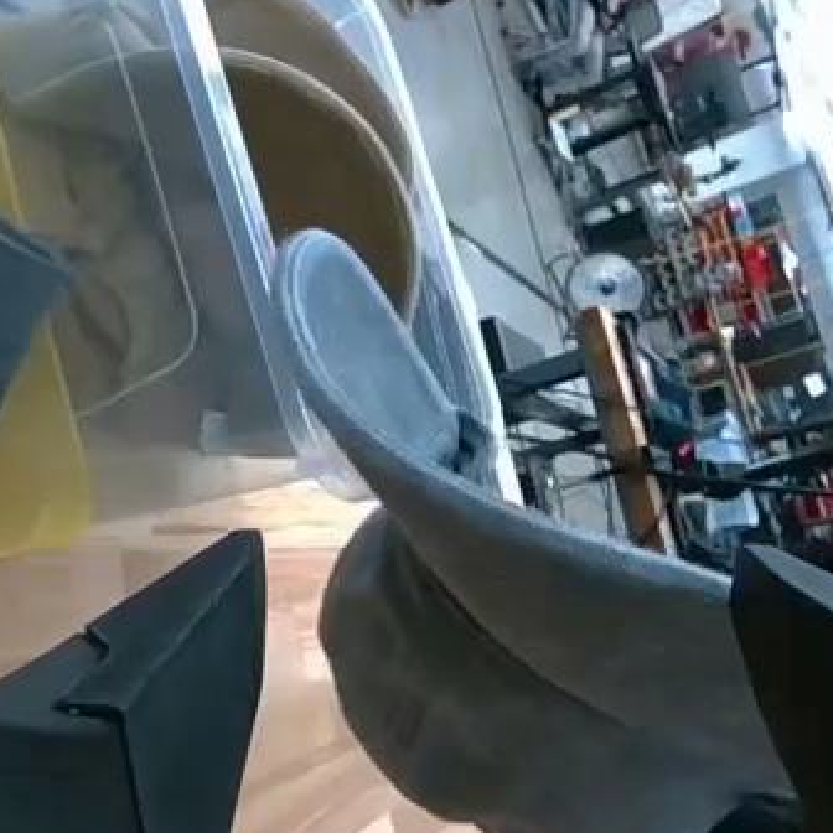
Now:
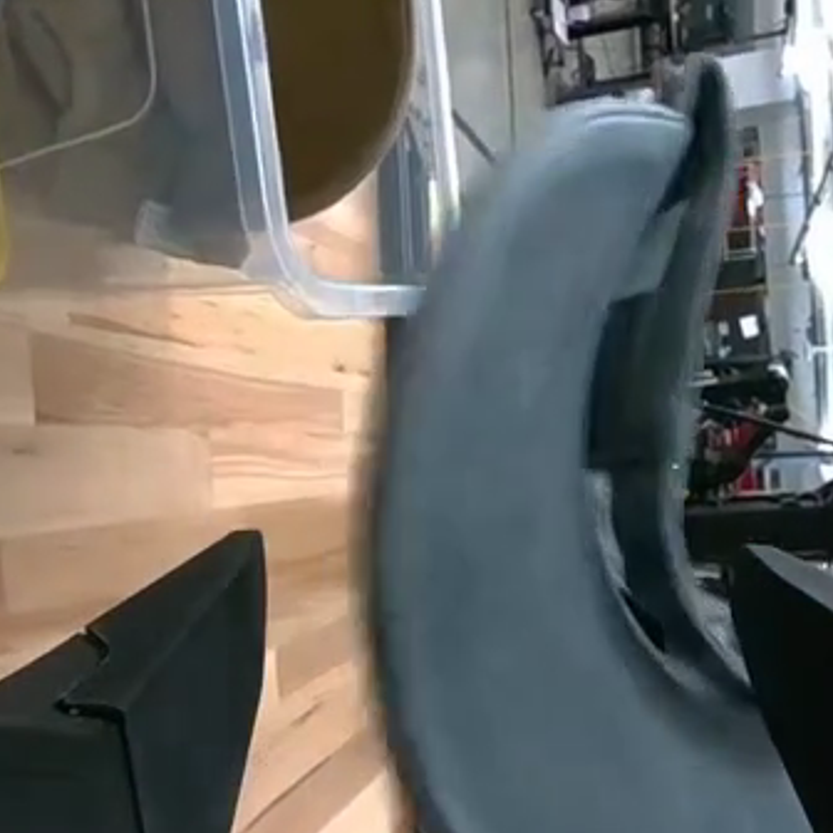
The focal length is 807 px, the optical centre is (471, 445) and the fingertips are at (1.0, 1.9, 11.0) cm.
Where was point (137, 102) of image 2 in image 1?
[185, 334]
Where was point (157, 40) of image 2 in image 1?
[191, 278]
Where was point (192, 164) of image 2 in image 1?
[237, 373]
